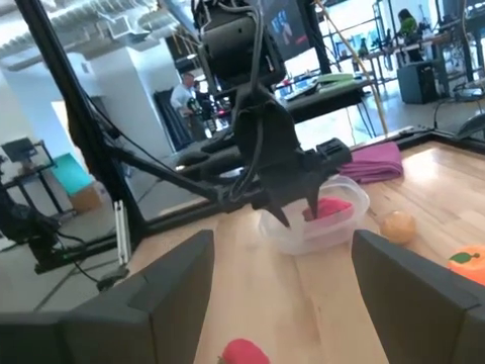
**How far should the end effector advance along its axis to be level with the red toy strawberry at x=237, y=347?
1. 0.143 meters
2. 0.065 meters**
1

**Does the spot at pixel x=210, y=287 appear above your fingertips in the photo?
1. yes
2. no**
2

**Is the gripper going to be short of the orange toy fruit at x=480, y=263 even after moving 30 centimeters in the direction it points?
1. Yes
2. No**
2

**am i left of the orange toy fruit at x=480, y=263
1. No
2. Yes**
2

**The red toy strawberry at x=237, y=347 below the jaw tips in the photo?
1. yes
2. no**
1

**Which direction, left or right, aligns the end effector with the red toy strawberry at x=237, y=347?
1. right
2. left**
2

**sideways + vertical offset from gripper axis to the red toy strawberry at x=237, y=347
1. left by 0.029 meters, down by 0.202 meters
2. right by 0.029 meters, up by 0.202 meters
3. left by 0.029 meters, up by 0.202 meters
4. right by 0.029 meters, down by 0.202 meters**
1

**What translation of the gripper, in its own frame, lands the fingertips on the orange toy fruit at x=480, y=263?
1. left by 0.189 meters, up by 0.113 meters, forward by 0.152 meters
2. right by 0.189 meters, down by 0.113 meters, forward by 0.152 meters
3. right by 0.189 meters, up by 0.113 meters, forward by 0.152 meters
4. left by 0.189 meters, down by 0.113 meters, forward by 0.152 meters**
2

